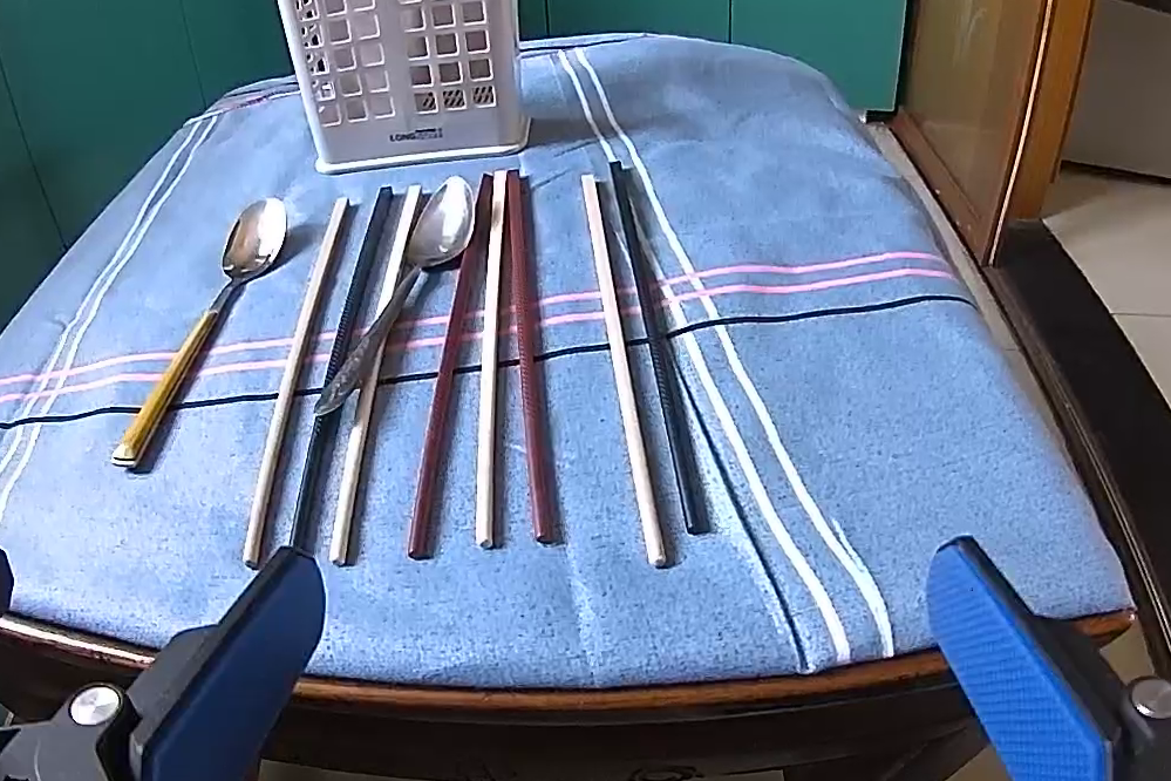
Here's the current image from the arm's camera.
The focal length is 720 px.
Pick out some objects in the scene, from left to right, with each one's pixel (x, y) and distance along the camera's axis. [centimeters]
- metal spoon: [257, 237]; 34.2 cm
- black chopstick: [322, 426]; 25.3 cm
- dark red chopstick: [434, 456]; 24.1 cm
- metal spoon: [440, 235]; 33.7 cm
- dark red chopstick: [518, 215]; 35.9 cm
- black chopstick: [695, 514]; 22.0 cm

